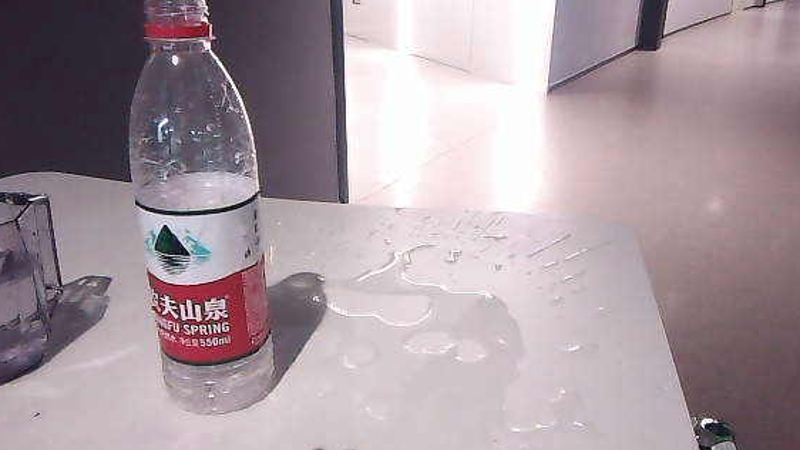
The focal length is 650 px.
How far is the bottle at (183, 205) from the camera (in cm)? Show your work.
True size ≈ 6.0 cm
Endpoints: (137, 210), (258, 198)
Size in the image = √((258 − 137)² + (210 − 198)²) = 122 px
Depth = focal length × true size / size in the image = 650 × 6.0 / 122 = 32.0 cm
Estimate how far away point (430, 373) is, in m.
0.422
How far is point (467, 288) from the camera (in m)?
0.531
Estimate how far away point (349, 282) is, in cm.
54.0
